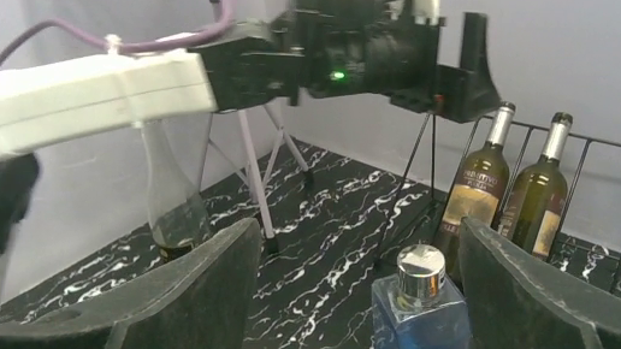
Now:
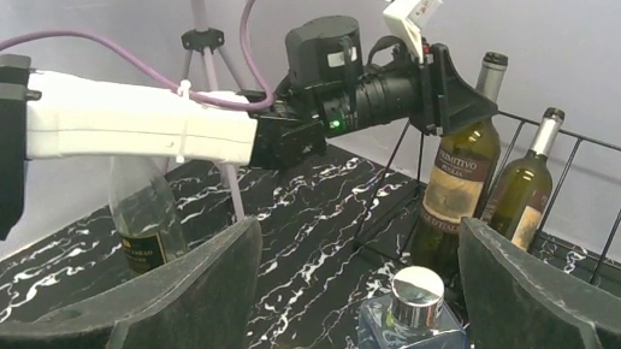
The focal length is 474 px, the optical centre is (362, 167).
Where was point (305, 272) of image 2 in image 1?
[330, 278]
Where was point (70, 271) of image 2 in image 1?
[113, 283]
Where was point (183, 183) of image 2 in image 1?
[215, 201]
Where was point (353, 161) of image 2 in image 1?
[375, 174]
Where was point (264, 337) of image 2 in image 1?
[292, 338]
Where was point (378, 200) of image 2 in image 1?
[400, 209]
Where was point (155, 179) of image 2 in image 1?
[191, 197]
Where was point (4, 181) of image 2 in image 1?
moved
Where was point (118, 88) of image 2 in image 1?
moved
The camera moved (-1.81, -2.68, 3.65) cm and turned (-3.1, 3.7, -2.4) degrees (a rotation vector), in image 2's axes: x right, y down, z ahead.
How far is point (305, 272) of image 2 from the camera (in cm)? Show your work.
In image 1: (330, 278)
Lens distortion: small
Without the rotation = (330, 278) rotated by (3.1, -3.7, 2.4) degrees = (296, 250)
Disparity in y = 250 - 272 = -22 px
Pixels from centre = 250 - 167 = 83 px
Depth = (focal length * move down - pixels from centre * move ahead) / disparity = (474 * (-2.68) - 83 * 3.65) / (-22) = (-1270.32 - 302.95) / (-22) = -1573.27 / (-22) = 71.5 cm
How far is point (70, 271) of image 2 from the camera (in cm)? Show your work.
In image 1: (113, 283)
Lens distortion: small
Without the rotation = (113, 283) rotated by (3.1, -3.7, 2.4) degrees = (71, 249)
Disparity in y = 249 - 271 = -22 px
Pixels from centre = 249 - 167 = 82 px
Depth = (focal length * move down - pixels from centre * move ahead) / disparity = (474 * (-2.68) - 82 * 3.65) / (-22) = (-1270.32 - 299.3) / (-22) = -1569.62 / (-22) = 71.3 cm
